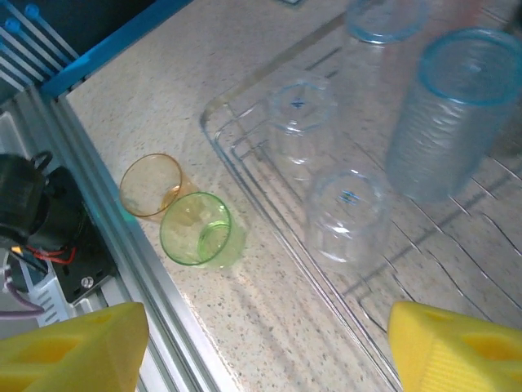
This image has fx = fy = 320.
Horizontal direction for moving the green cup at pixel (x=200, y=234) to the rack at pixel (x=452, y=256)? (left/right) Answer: right
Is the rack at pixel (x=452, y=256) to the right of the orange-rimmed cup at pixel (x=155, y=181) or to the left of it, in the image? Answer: right
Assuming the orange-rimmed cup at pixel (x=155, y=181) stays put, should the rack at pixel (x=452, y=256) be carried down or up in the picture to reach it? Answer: up
